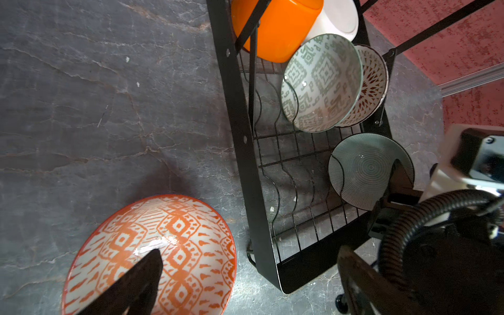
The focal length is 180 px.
**If this photo were flipped top-to-bottom, on which side would the terracotta-patterned bowl at column 174, row 223 appear, left or right?**
left

**Measuring x from the photo's centre, increasing to the right, is the terracotta-patterned bowl at column 174, row 223's horizontal error negative or positive?**
negative

